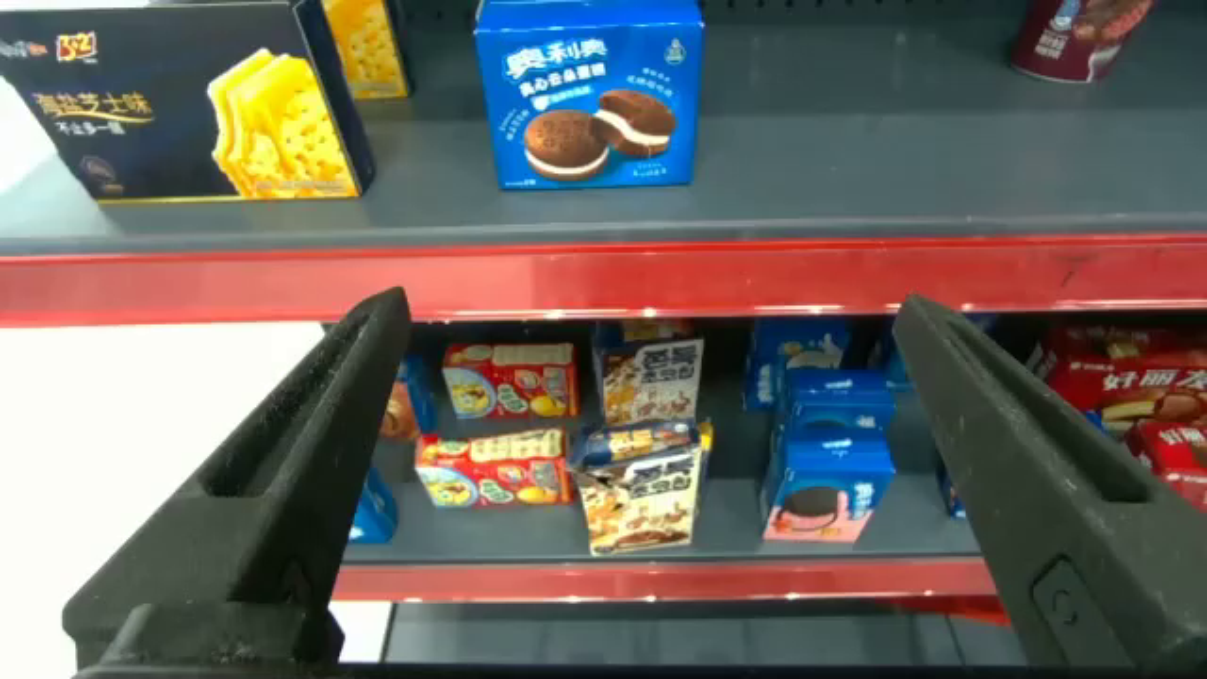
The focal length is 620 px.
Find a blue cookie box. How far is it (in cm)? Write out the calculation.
Pixel: (587, 93)
Opposite edges: (485, 95), (698, 95)
Size in the image = 698 - 485 = 213 px
Actual size ≈ 10.1 cm
Distance from the camera = focal length * actual size / size in the image = 620 * 10.1 / 213 = 29.4 cm
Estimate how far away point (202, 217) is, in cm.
32.7
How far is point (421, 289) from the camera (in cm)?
31.3
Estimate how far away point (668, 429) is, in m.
0.524
